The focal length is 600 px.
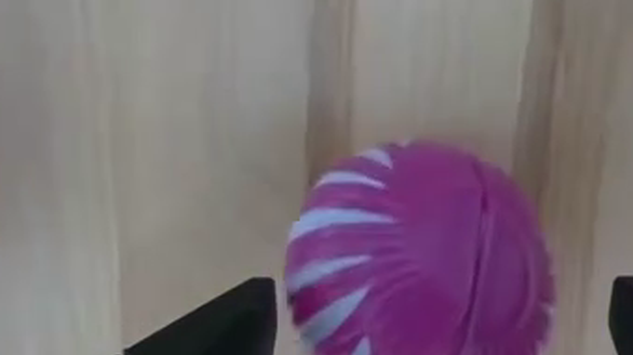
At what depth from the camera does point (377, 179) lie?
10.5 cm

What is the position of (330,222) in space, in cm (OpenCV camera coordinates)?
(0.3, 0.8, 10.4)

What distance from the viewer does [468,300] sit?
9.6cm

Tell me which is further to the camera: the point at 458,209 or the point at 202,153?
the point at 202,153

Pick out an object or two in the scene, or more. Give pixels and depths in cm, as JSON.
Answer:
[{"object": "magenta white-striped ball", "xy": [421, 285], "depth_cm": 9.6}]

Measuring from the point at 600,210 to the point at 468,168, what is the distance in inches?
1.74

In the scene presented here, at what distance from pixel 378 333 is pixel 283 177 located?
0.183 feet

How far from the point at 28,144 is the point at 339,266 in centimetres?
9.3

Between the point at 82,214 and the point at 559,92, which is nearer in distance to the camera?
the point at 559,92

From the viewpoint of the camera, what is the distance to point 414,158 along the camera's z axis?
0.11 m

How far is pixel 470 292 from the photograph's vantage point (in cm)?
9.6

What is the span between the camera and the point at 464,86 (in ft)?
0.43

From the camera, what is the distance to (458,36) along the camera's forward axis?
0.13 metres

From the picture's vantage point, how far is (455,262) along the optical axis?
0.319 ft

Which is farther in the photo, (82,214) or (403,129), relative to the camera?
(82,214)

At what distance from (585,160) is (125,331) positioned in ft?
0.40

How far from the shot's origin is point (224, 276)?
0.498 feet

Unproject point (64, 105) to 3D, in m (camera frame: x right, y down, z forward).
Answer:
(-0.058, -0.017, 0.150)
